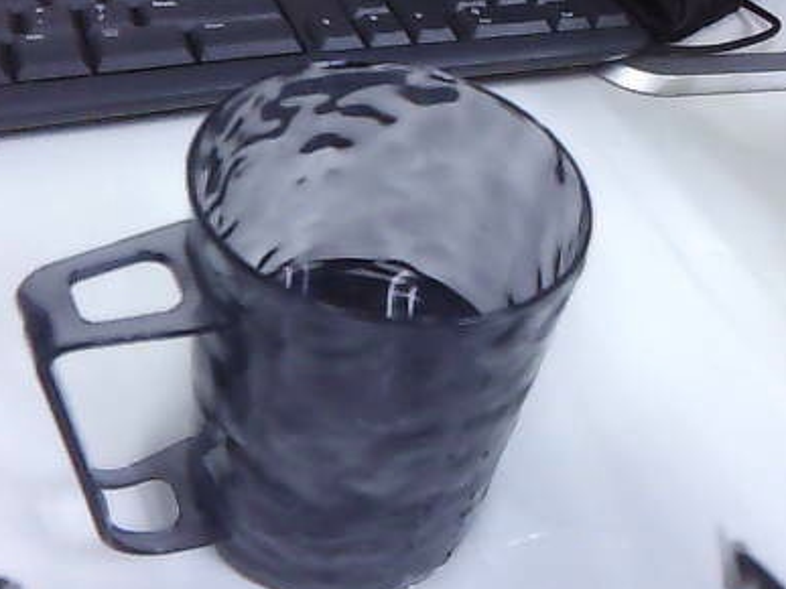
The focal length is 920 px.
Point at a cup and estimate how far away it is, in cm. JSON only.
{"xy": [374, 346], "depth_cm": 14.8}
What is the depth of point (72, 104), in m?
0.299
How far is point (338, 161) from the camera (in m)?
0.210
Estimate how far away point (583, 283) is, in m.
0.302
